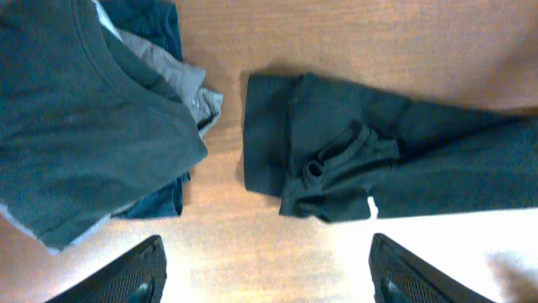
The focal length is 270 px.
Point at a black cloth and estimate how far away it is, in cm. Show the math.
Location: (348, 143)
Opposite edges: (390, 93), (390, 216)
Size in pixels = 216 − 93 = 123 px
Actual size ≈ 18.6 cm
Distance from the camera = focal length × actual size / size in pixels = 270 × 18.6 / 123 = 40.8 cm
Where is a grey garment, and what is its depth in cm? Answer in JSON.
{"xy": [183, 76], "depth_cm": 36.5}
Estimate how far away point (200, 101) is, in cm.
37.8
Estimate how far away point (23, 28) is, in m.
0.286
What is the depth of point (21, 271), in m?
0.405
